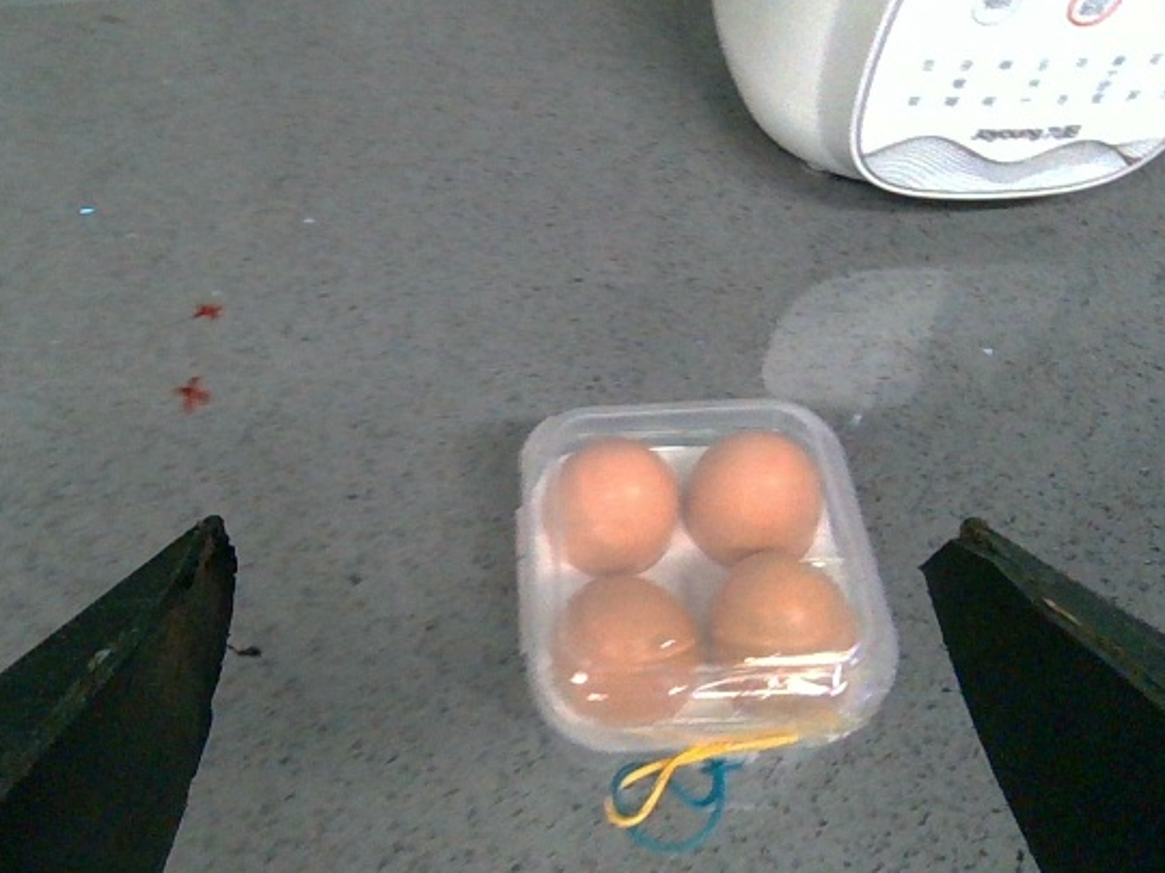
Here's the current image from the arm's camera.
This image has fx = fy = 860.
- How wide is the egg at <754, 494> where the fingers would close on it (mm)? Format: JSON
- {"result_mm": 39}
